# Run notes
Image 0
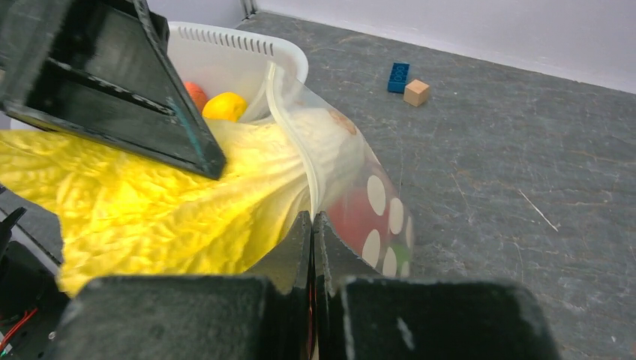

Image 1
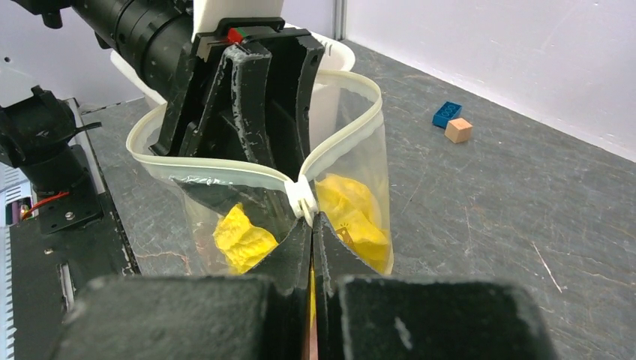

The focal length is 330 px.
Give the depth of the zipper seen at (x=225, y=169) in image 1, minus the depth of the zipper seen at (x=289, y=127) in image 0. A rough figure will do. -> -25 mm
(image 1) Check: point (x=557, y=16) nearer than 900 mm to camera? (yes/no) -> Yes
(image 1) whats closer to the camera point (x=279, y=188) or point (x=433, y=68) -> Point (x=279, y=188)
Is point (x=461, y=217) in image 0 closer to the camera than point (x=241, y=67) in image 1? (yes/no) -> No
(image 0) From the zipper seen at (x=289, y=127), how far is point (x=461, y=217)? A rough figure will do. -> 327 mm
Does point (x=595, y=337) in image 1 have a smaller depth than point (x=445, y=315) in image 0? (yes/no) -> No
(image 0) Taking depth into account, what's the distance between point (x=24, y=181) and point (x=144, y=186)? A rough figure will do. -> 42 mm
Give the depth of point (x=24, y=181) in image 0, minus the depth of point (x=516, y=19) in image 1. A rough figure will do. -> -475 mm
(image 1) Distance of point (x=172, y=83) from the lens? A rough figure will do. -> 174 mm
